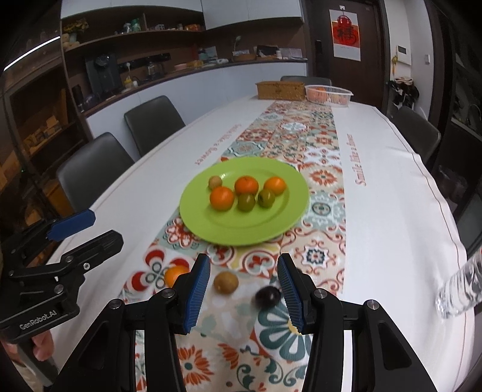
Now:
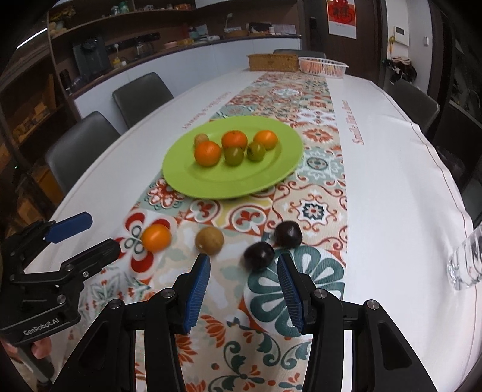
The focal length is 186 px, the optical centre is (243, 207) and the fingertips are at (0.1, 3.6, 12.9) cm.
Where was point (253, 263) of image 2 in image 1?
[263, 303]
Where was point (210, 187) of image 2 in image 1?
[225, 232]
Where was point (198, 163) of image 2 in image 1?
[212, 207]
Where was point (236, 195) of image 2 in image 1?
[248, 243]
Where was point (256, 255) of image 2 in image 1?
[265, 297]
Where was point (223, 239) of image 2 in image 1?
[237, 282]
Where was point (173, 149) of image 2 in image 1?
[188, 189]
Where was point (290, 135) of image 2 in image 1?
[297, 180]
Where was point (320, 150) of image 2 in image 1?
[325, 194]
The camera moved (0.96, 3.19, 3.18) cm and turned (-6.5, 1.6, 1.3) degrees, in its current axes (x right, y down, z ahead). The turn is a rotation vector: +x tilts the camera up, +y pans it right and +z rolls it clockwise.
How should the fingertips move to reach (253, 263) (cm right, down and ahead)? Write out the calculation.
Same point in image 1: (263, 303)
Lens distortion: too large to triangulate
Depth by eye ≈ 16.0 cm
Right of the camera = (x - centre x) · depth / focal length = (253 - 243) · 16.0 / 186 = 0.9 cm
Down from the camera = (y - centre y) · depth / focal length = (263 - 207) · 16.0 / 186 = 4.8 cm
From the fingertips = (right, down, depth) - fingertips = (0.9, 4.8, 16.0) - (0.1, 3.6, 12.9) = (0.8, 1.2, 3.1) cm
Would closing now pinch that exact spot? no
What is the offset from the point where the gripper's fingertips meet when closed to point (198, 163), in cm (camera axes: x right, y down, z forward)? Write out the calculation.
Same point in image 1: (212, 207)
Lens distortion: small
Without the rotation = (212, 207) rotated by (6.5, -1.6, -1.3) degrees = (206, 187)
Disparity in y = 187 - 163 = 24 px
Pixels from centre = 187 - 207 = -20 px
Depth = (focal length · move down - pixels from centre · move ahead) / disparity = (186 · 3.19 - (-20) · 3.18) / 24 = (593.34 - (-63.6)) / 24 = 656.94 / 24 = 27.4 cm
Right of the camera ≈ -7.0 cm
Down from the camera ≈ -6.7 cm
From the fingertips = (right, down, depth) - fingertips = (-7.0, -6.7, 27.4) - (0.1, 3.6, 12.9) = (-7.1, -10.3, 14.5) cm
Would closing now pinch that exact spot? no
